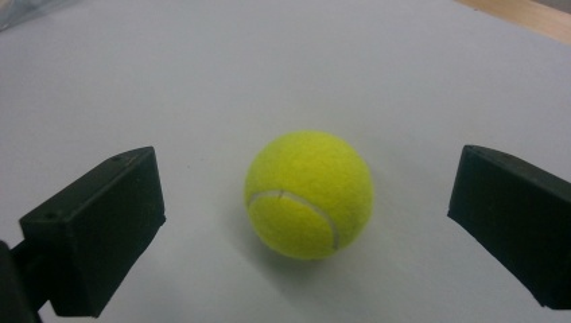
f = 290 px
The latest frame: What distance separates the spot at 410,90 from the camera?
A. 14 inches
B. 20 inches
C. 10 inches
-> C. 10 inches
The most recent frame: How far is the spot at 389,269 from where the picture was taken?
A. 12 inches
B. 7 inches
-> B. 7 inches
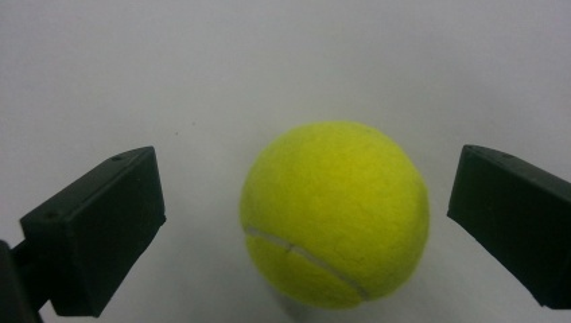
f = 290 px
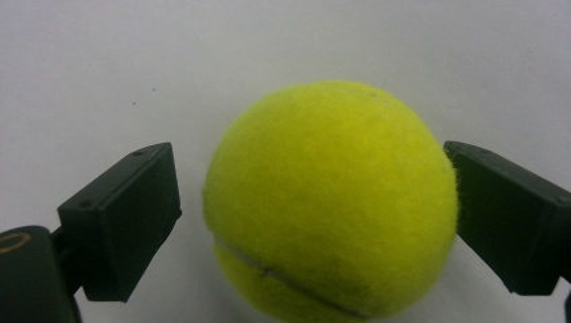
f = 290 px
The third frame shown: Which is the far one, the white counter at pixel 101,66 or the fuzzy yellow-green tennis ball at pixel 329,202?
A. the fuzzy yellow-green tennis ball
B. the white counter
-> B. the white counter
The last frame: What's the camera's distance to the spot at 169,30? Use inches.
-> 5 inches
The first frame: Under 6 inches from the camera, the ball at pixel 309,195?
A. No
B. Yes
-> B. Yes
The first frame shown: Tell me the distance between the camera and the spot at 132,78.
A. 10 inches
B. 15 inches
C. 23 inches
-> A. 10 inches
